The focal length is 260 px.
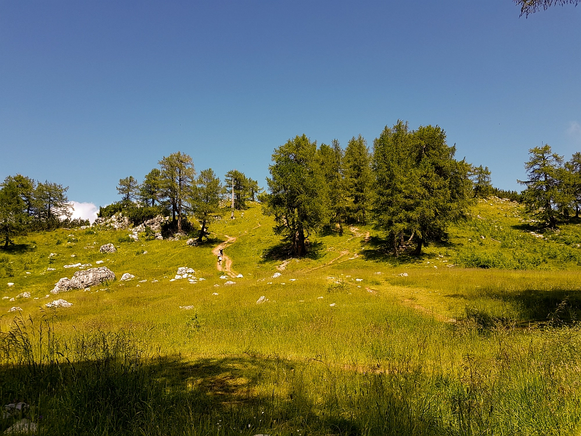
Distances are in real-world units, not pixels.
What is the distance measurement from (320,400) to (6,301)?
30.3m

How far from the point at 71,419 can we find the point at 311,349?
5736 millimetres

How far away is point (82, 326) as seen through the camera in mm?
11688

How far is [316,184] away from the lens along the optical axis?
34.7 meters

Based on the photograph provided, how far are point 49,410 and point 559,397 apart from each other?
7.81 metres

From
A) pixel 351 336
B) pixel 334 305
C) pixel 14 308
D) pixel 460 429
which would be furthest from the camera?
pixel 14 308

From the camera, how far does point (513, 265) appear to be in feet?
91.1

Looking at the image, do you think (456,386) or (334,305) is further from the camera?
(334,305)

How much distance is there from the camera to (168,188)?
5034 cm

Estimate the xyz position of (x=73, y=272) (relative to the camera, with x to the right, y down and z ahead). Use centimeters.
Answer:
(-2716, 680, 3294)

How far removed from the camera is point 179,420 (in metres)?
3.84

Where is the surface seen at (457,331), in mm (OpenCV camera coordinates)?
(5708, 3882, 8992)

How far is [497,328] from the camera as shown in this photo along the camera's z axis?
7.82 meters

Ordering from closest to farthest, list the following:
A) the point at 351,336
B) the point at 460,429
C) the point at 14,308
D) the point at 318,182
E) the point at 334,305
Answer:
the point at 460,429 → the point at 351,336 → the point at 334,305 → the point at 14,308 → the point at 318,182

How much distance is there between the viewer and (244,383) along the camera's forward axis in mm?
5539

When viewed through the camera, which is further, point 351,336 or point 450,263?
point 450,263

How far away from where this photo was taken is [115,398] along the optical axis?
432 cm

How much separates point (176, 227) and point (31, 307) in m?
35.9

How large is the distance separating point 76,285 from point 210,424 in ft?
99.2

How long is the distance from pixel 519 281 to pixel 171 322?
21.5 m

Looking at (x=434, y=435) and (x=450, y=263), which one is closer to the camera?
(x=434, y=435)

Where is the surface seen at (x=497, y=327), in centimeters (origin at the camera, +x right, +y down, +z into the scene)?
(649, 342, 825)

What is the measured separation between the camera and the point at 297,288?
18672 millimetres
